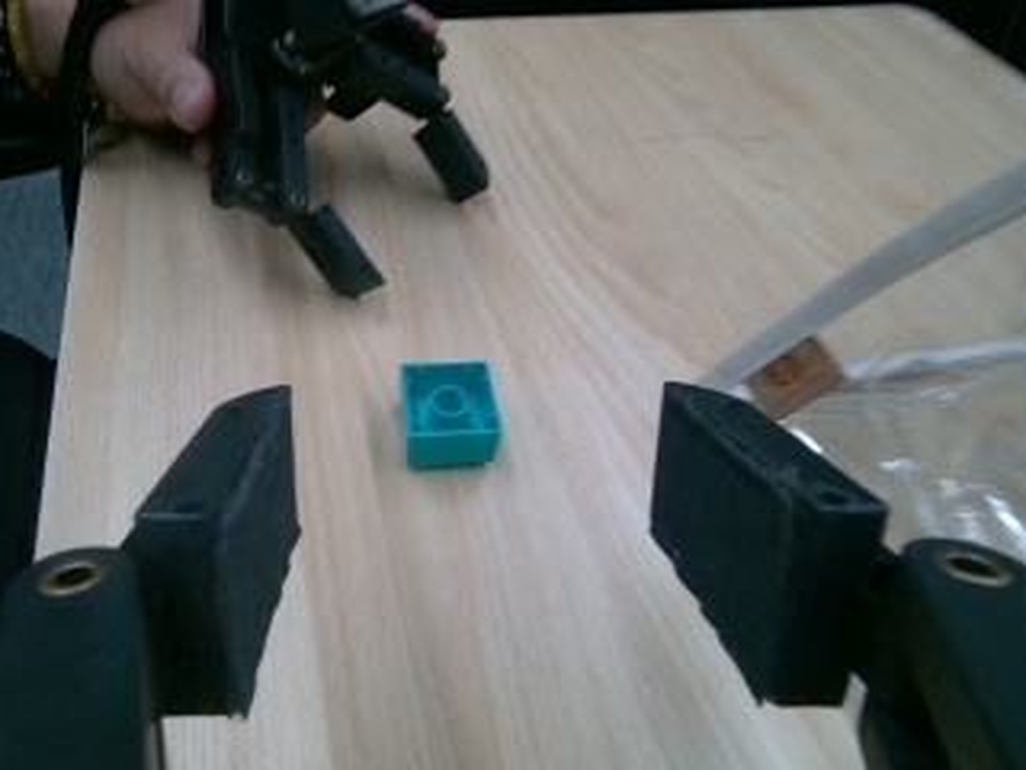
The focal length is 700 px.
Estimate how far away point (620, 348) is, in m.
0.290
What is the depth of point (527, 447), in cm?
25.6
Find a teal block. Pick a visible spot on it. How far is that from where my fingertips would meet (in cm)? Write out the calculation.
Where the fingertips would meet: at (474, 426), depth ≈ 11.2 cm
Teal block: at (450, 412), depth ≈ 24.8 cm
Ahead = object depth - fingertip depth = 24.8 - 11.2 = 13.6 cm
Right of the fingertips ≈ 0.2 cm
Down from the fingertips ≈ 0.3 cm
Straight-line distance = √(ahead² + right² + down²) = √(13.6² + 0.2² + 0.3²) = 13.6 cm
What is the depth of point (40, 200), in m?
1.268
